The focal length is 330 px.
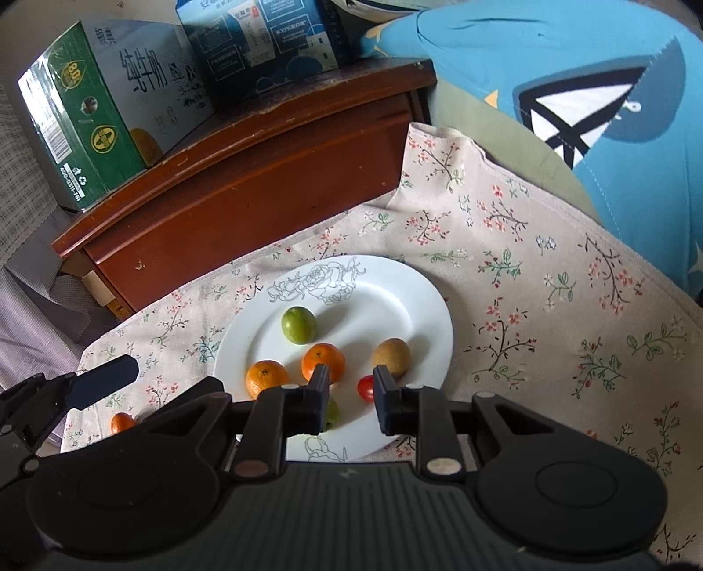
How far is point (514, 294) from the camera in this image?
0.825ft

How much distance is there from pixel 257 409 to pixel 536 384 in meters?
0.192

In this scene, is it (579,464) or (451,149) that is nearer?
(579,464)

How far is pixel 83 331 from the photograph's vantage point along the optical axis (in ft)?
1.582

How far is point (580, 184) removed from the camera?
0.159 m

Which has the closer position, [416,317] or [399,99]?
[416,317]

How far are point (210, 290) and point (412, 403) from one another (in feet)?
1.097

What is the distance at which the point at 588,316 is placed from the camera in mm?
185

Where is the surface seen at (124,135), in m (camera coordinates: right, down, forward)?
(-0.224, -0.161, 0.242)

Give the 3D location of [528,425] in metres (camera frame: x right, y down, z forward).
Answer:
(0.047, 0.034, 0.071)

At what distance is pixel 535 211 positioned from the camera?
21.0cm

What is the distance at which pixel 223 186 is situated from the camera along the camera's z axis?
0.324 metres

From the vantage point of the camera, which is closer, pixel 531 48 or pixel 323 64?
pixel 531 48

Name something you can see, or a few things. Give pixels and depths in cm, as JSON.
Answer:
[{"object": "white plate", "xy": [422, 308], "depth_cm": 26.2}]

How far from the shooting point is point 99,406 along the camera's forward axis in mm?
306

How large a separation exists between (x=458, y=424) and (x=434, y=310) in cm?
17.3

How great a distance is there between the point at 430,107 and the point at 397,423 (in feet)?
1.158

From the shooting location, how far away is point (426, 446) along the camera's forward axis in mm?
65
